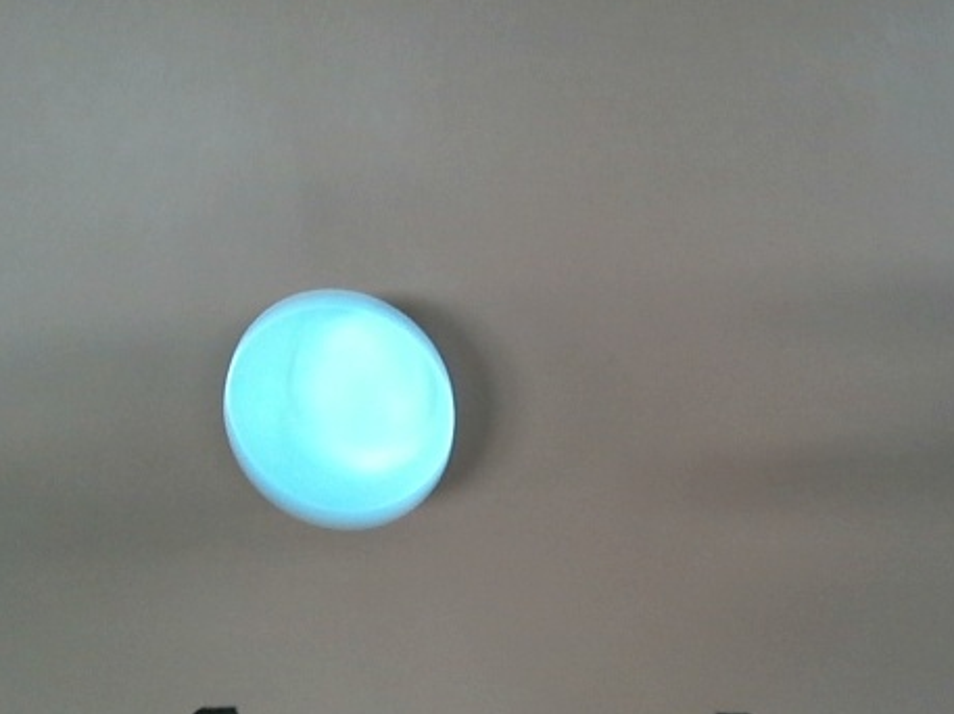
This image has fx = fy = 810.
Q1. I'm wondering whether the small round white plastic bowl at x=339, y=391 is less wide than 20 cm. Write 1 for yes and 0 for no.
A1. 1

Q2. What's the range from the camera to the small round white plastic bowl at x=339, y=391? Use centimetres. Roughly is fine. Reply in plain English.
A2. Maybe 45 cm.

